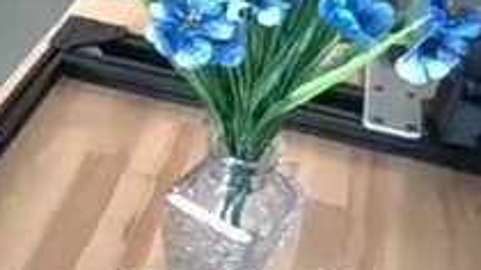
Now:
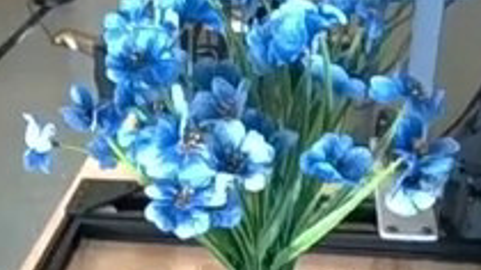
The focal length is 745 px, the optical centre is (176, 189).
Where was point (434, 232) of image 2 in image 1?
[417, 130]
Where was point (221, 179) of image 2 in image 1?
[233, 7]
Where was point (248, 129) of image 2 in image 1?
out of view
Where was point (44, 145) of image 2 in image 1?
out of view
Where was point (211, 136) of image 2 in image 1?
out of view
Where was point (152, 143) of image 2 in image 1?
out of view
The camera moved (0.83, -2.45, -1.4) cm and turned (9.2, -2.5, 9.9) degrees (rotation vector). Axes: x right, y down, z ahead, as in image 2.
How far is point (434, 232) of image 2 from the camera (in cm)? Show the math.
Match in image 1: (417, 130)
Lens distortion: small
Corrected for the turn = (417, 130) rotated by (-9.2, 2.5, -9.9) degrees = (449, 205)
Disparity in y = 205 − 232 = -27 px
Pixels from centre = 205 − 189 = 16 px
Depth = (focal length × move down − pixels from centre × move ahead) / disparity = (745 × (-2.45) − 16 × (-1.4)) / (-27) = (-1825.25 − (-22.4)) / (-27) = -1802.85 / (-27) = 66.8 cm
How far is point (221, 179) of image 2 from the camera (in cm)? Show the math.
Match in image 1: (233, 7)
Lens distortion: small
Corrected for the turn = (233, 7) rotated by (-9.2, 2.5, -9.9) degrees = (242, 119)
Disparity in y = 119 − 179 = -60 px
Pixels from centre = 119 − 189 = -70 px
Depth = (focal length × move down − pixels from centre × move ahead) / disparity = (745 × (-2.45) − (-70) × (-1.4)) / (-60) = (-1825.25 − 98) / (-60) = -1923.25 / (-60) = 32.1 cm
